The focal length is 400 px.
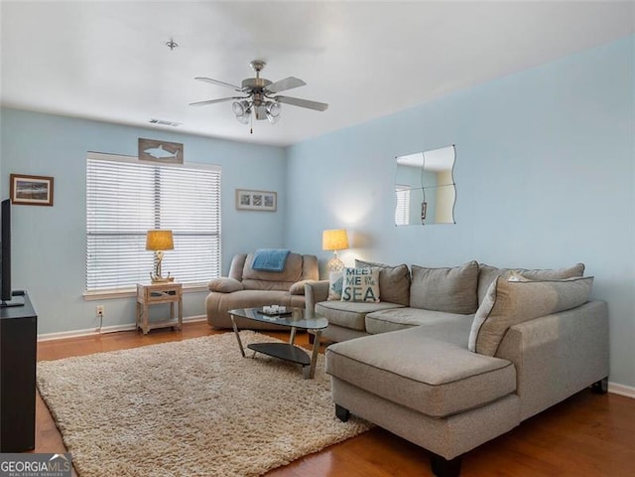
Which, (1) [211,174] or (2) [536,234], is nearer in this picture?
(2) [536,234]

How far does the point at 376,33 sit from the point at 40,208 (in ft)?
13.4

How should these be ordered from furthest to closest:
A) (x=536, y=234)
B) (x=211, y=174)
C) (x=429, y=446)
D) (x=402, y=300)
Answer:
(x=211, y=174), (x=402, y=300), (x=536, y=234), (x=429, y=446)

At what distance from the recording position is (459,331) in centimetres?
266

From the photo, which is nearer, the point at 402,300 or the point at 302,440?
the point at 302,440

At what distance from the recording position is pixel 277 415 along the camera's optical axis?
2527 mm

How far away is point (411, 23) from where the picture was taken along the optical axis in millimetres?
2631

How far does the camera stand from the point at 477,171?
3.82 m

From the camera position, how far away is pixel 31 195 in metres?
4.48

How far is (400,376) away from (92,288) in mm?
4279

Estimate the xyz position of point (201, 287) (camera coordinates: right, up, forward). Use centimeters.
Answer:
(-162, -69, 566)

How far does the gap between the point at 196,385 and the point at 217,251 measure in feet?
9.94

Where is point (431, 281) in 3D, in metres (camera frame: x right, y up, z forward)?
(1.08, -0.41, 3.83)

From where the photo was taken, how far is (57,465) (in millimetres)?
1975

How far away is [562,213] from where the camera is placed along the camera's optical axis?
3.23 metres

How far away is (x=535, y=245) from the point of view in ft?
11.2

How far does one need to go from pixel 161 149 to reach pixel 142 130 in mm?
317

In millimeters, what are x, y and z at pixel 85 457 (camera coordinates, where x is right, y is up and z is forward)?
(-1177, -1111, 2049)

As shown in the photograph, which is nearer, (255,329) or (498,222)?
(498,222)

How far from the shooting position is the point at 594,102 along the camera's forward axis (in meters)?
3.06

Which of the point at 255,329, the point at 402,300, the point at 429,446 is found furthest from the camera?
the point at 255,329

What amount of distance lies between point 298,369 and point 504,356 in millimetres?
1795

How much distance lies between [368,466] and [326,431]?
14.0 inches
